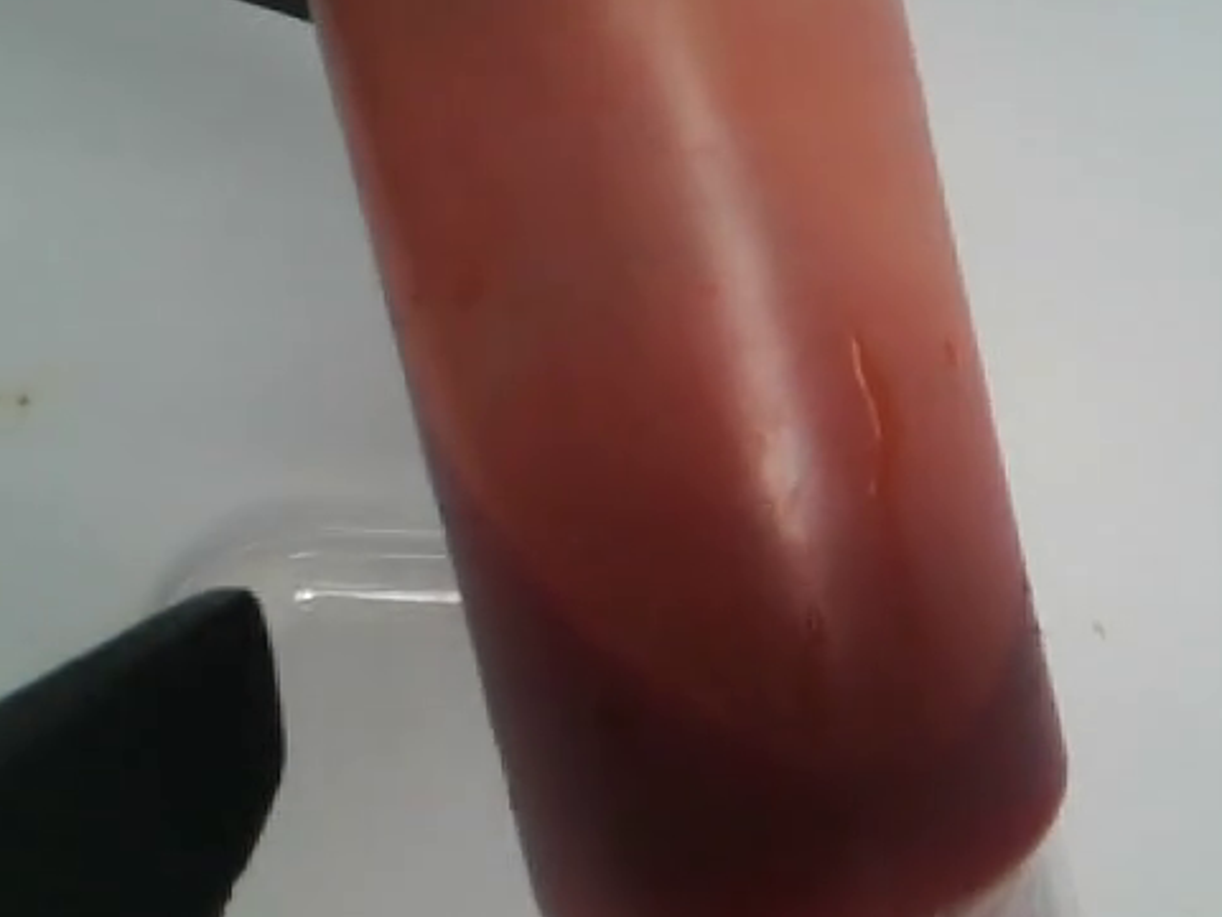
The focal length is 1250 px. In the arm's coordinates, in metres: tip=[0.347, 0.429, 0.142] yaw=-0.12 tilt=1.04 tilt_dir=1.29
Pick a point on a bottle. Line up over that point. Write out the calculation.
Bottle: at (622, 54)
Where the gripper would land: (749, 790)
Offset right in the picture ≈ -0.027 m
Offset up in the picture ≈ 0.056 m
Picture right, in the arm's axes = (cos(yaw), sin(yaw)) = (cos(-0.12), sin(-0.12)) = (0.993, -0.120)
Picture up, in the arm's axes = (-sin(yaw), cos(yaw)) = (0.120, 0.993)
Move = offset right × picture right + offset up × picture up = -0.027 × (0.993, -0.120) + 0.056 × (0.120, 0.993) = (-0.020, 0.059) m
New position = tip + move = (0.347, 0.429) + (-0.020, 0.059) = (0.327, 0.488) m
Distance to move = √((-0.020)² + 0.059²) = 0.062 m
Lined up to begin with (within 0.02 m)? 0.062 ≥ 0.02, so no
